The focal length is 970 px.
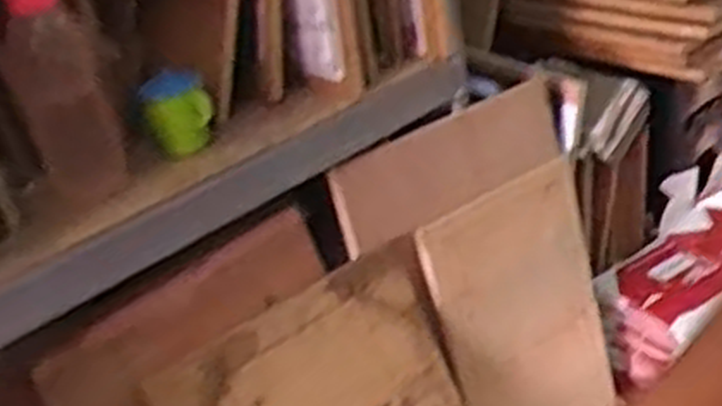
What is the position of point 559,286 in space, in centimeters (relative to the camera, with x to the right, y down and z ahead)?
(33.4, 14.1, 162.1)

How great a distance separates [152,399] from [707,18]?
1.07 metres

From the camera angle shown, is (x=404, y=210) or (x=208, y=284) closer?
(x=208, y=284)

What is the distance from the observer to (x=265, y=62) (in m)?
1.45

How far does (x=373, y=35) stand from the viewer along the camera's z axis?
1.40m

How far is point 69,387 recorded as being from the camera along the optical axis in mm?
1276

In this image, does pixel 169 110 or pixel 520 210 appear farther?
pixel 520 210

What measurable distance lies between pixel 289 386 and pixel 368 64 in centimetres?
46.6

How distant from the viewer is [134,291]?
4.157ft

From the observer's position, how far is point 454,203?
157.5 cm

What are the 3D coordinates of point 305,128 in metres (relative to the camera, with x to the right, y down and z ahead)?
(-0.075, -0.102, 1.325)

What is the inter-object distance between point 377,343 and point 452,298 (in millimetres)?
163

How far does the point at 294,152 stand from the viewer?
1335 millimetres

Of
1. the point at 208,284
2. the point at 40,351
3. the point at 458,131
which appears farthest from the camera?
the point at 458,131

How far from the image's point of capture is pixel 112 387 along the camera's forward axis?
4.232ft

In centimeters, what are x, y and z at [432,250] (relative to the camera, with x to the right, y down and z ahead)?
(11.0, 7.2, 149.2)

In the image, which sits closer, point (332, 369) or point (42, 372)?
point (42, 372)

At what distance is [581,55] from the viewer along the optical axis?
1704 millimetres

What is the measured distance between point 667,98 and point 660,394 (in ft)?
5.10

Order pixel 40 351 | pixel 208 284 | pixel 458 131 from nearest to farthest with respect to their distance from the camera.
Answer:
pixel 40 351, pixel 208 284, pixel 458 131

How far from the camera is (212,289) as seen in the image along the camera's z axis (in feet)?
4.57

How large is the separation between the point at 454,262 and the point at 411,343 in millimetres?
142

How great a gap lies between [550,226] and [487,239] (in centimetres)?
14.4
